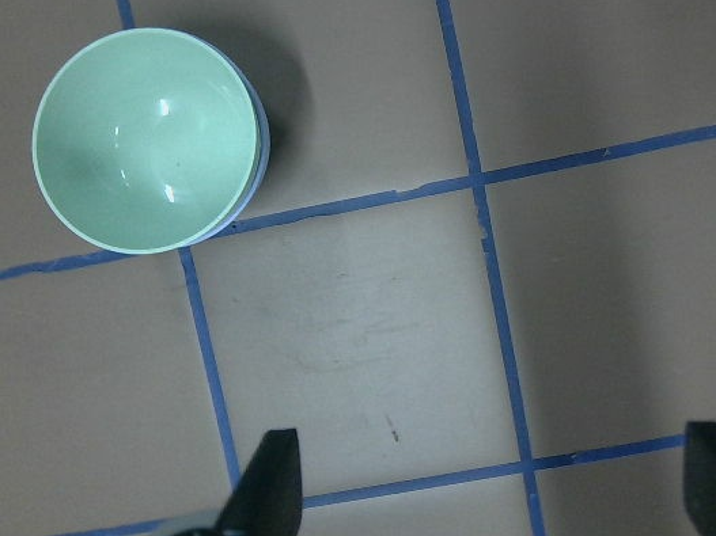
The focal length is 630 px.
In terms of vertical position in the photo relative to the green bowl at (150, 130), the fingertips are further down.
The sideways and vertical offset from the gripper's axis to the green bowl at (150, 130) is 23.5 centimeters left and 8.4 centimeters up.
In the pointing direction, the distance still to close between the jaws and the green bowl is 33.0 centimeters.
